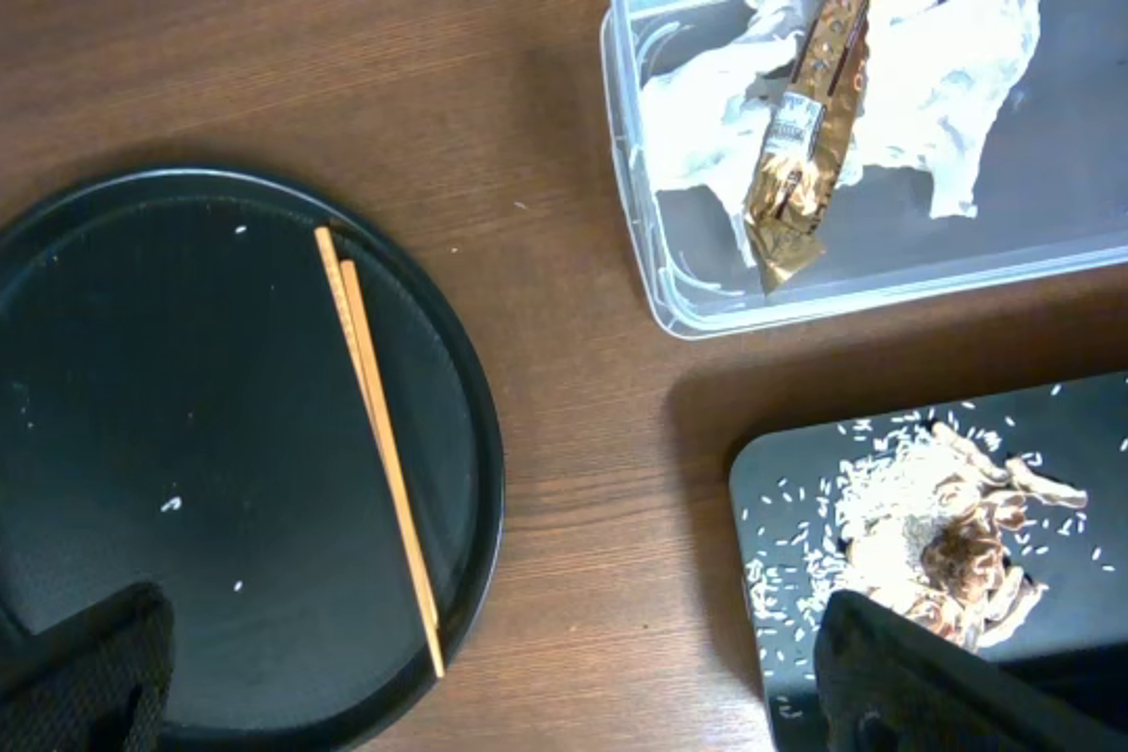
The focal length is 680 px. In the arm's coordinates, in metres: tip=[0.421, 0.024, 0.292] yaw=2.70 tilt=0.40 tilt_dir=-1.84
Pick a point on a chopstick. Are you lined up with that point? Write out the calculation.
Chopstick: at (341, 272)
Spot straight below the gripper: (530, 417)
Error right in the picture ≈ -0.108 m
Error up in the picture ≈ 0.082 m
Picture right, in the arm's axes = (cos(yaw), sin(yaw)) = (cos(2.70), sin(2.70)) = (-0.904, 0.427)
Picture up, in the arm's axes = (-sin(yaw), cos(yaw)) = (-0.427, -0.904)
Move = error right * picture right + error up * picture up = -0.108 * (-0.904, 0.427) + 0.082 * (-0.427, -0.904) = (0.063, -0.120) m
New position = tip + move = (0.421, 0.024) + (0.063, -0.120) = (0.484, -0.096) m
Length of the move = sqrt(0.063^2 + (-0.120)^2) = 0.136 m
Lined up (within 0.02 m)? 0.136 >= 0.02, so no
